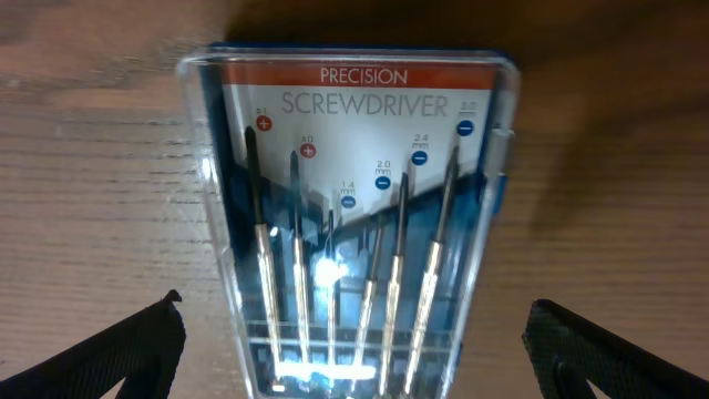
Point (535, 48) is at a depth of 8 centimetres.
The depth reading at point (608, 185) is 10 centimetres.
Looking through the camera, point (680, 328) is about 12 centimetres away.
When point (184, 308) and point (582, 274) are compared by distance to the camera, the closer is point (582, 274).
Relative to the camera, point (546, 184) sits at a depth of 10 centimetres.
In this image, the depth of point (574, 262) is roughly 11 centimetres.
